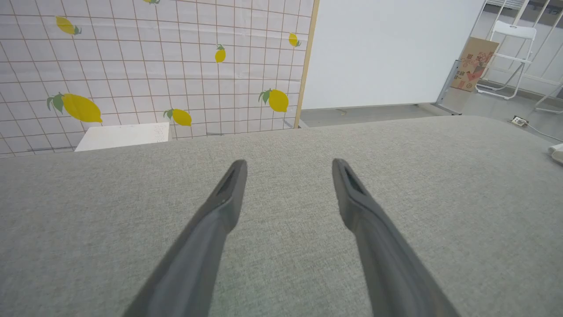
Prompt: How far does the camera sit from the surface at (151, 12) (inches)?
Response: 21.1 in

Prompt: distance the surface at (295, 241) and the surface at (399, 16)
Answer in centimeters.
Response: 120.7 cm

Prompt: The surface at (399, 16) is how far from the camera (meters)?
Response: 0.977 m

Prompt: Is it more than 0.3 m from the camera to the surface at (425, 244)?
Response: no

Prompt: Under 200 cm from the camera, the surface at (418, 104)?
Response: yes

